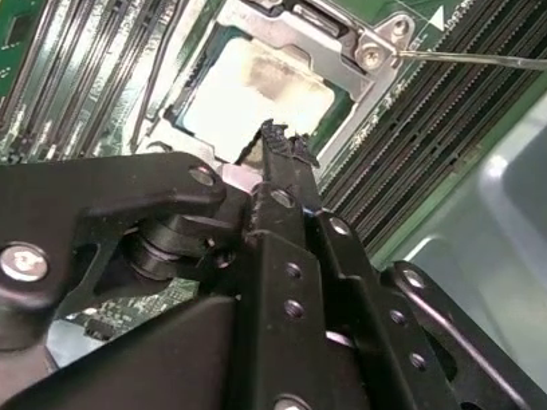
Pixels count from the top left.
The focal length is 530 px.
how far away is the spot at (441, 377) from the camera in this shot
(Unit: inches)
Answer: around 3.4 inches
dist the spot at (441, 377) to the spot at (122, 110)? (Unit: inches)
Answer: around 5.6 inches
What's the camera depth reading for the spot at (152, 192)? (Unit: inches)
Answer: around 3.8 inches
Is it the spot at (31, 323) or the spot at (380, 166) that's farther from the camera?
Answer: the spot at (380, 166)
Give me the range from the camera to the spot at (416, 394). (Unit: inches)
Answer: around 3.0 inches
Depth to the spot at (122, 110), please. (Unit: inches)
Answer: around 7.4 inches
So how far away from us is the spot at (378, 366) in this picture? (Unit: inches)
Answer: around 3.3 inches
